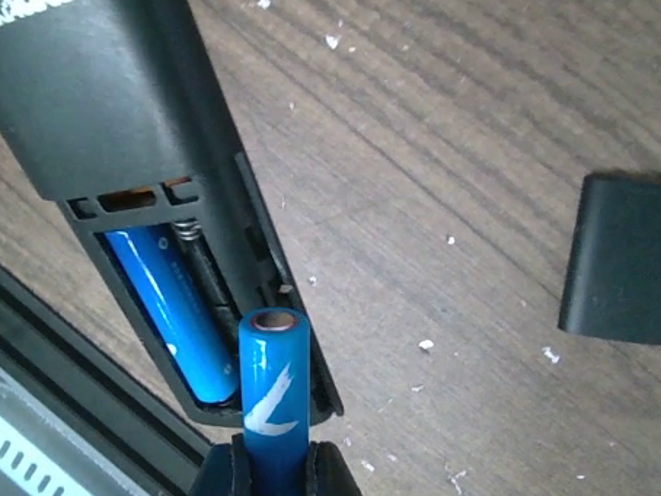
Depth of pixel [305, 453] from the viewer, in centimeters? 8.7
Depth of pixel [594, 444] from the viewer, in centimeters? 25.2
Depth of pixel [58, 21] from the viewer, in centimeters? 7.3
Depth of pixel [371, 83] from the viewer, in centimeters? 23.3
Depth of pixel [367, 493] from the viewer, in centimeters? 28.7
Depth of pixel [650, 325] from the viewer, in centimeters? 22.3
